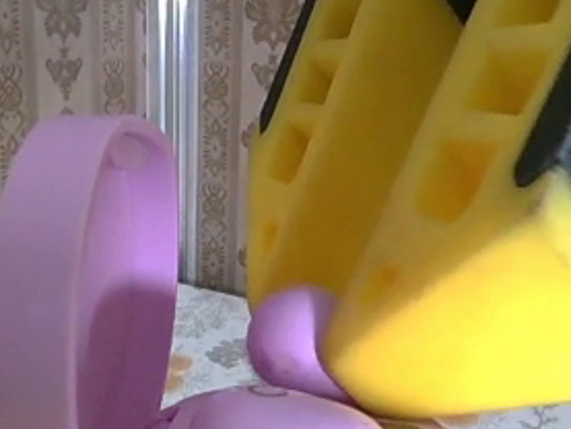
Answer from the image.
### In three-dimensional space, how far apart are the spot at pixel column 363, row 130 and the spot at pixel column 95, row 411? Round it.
approx. 2 inches

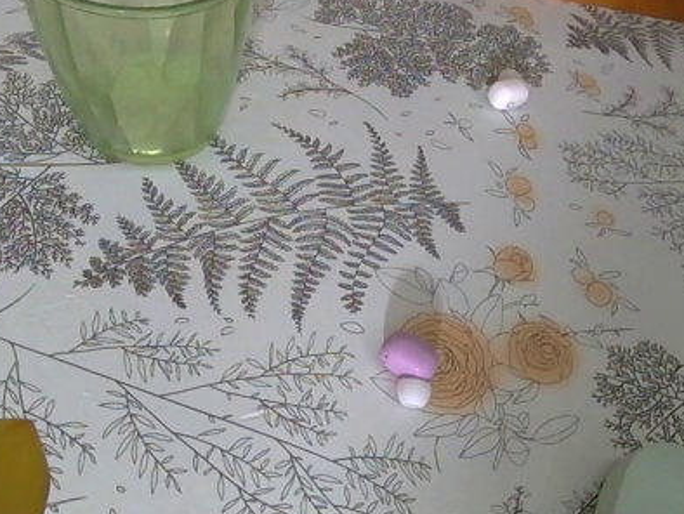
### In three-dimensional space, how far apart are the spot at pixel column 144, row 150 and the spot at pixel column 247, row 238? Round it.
approx. 2 inches

